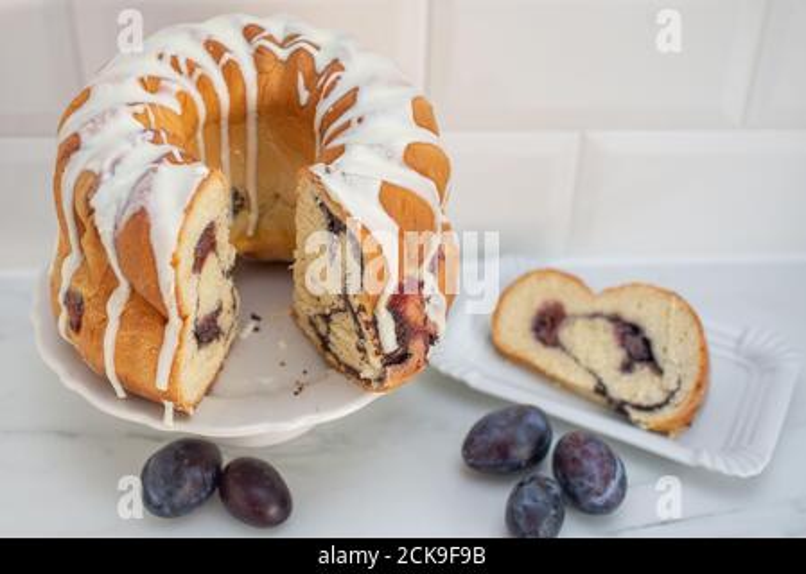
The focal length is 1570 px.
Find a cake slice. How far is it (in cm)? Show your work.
Position in the image: (609, 345)
Edge pixels: (499, 300), (706, 384)
Size in pixels = √((706 − 499)² + (384 − 300)²) = 223 px
Physical size ≈ 13.7 cm
Depth = focal length × physical size ÷ size in pixels = 1570 × 13.7 ÷ 223 = 96.5 cm
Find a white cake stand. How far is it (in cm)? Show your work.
Position in the image: (248, 379)
Edge pixels: (40, 354), (374, 397)
Size in pixels = √((374 − 40)² + (397 − 354)²) = 337 px
Physical size ≈ 18.9 cm
Depth = focal length × physical size ÷ size in pixels = 1570 × 18.9 ÷ 337 = 88.1 cm
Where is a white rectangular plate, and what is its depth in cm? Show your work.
Position in the image: (718, 418)
Edge pixels: (442, 343), (783, 415)
Size in pixels = √((783 − 442)² + (415 − 343)²) = 349 px
Physical size ≈ 21.0 cm
Depth = focal length × physical size ÷ size in pixels = 1570 × 21.0 ÷ 349 = 94.5 cm
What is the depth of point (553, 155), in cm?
101.7
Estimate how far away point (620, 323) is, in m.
0.97
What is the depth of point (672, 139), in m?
1.02
